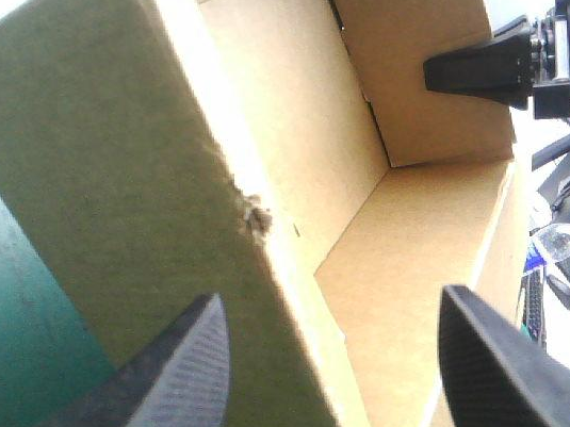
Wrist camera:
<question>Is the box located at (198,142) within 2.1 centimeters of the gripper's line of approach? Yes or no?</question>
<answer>No</answer>
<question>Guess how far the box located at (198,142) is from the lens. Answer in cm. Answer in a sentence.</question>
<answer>The box located at (198,142) has a depth from the camera of 11.3 centimeters.</answer>
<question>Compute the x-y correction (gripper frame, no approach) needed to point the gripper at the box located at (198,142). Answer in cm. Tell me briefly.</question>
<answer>Shift 2.9 centimeters to the left and 4.1 centimeters up.</answer>
